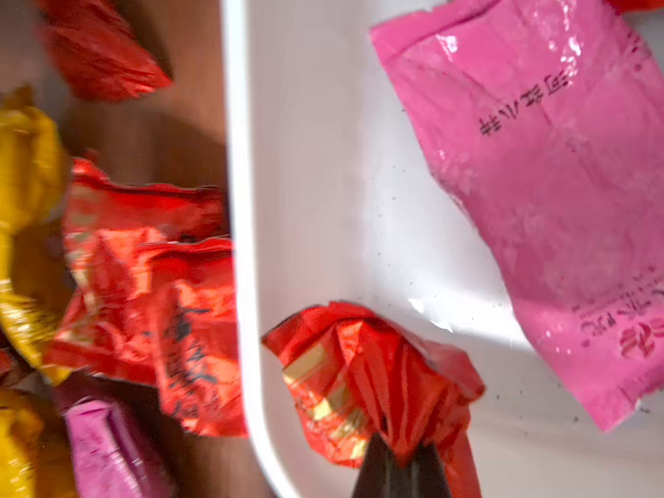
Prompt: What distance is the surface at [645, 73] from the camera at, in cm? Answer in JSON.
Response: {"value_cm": 8.5}

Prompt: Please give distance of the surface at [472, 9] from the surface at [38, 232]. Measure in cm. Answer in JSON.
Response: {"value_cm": 17.2}

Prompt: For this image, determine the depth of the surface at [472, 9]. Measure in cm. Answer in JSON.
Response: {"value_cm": 9.6}

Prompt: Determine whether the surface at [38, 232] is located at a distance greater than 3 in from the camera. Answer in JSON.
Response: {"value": true}

